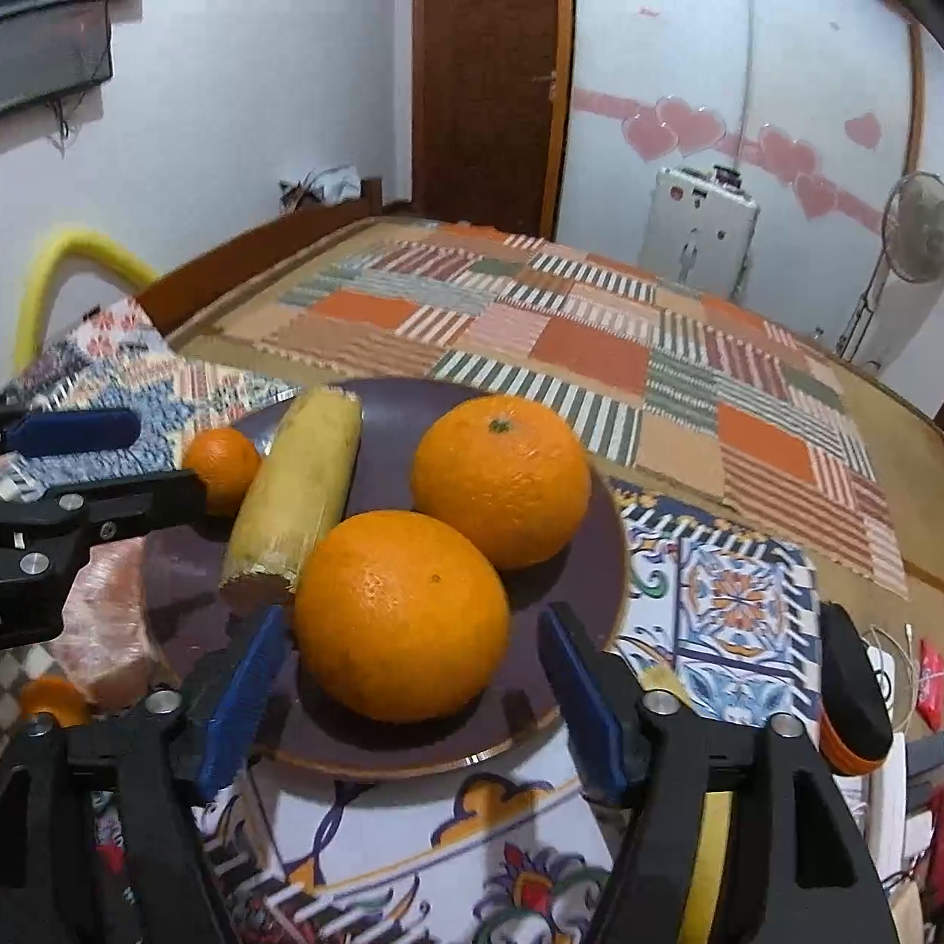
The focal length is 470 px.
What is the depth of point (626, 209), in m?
1.47
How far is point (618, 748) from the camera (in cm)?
6.2
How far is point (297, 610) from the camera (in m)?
0.12
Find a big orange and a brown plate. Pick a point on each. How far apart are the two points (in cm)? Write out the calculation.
Big orange: at (398, 610), depth ≈ 11.1 cm
Brown plate: at (307, 728), depth ≈ 12.8 cm
Gap in the image plane ≈ 5.2 cm
Depth gap = 12.8 − 11.1 = 1.7 cm
Total distance = √(gap in the image plane² + depth gap²) = √(5.2² + 1.7²) = 5.5 cm
